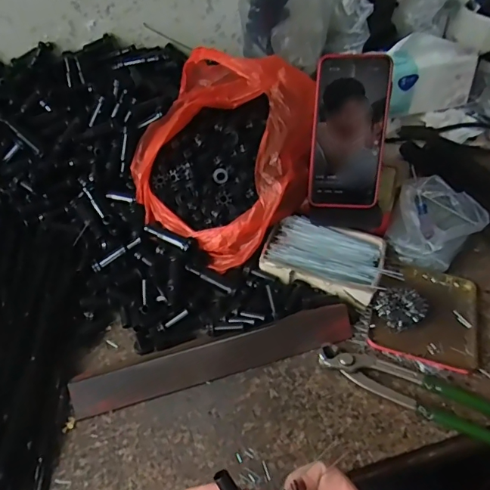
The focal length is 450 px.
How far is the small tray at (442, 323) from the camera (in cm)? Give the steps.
Edges: (369, 318), (478, 342)
Physical size parallel to the image plane: about 11.8 cm
Size in pixels = sqrt((478 - 369)^2 + (342 - 318)^2) = 112 px
Distance from the camera = focal length * physical size / size in pixels = 450 * 11.8 / 112 = 47.4 cm
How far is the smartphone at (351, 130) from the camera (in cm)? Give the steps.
Edges: (356, 54), (345, 208)
Physical size parallel to the image plane: about 17.1 cm
Size in pixels = sqrt((356 - 345)^2 + (208 - 54)^2) = 154 px
Distance from the camera = focal length * physical size / size in pixels = 450 * 17.1 / 154 = 50.0 cm
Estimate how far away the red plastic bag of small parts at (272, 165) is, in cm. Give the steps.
Edges: (285, 60), (183, 236)
Physical size parallel to the image plane: about 24.3 cm
Size in pixels = sqrt((285 - 183)^2 + (236 - 60)^2) = 203 px
Distance from the camera = focal length * physical size / size in pixels = 450 * 24.3 / 203 = 53.9 cm
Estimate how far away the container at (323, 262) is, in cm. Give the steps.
Edges: (269, 234), (386, 273)
Physical size parallel to the image plane: about 13.9 cm
Size in pixels = sqrt((386 - 269)^2 + (273 - 234)^2) = 123 px
Distance from the camera = focal length * physical size / size in pixels = 450 * 13.9 / 123 = 50.9 cm
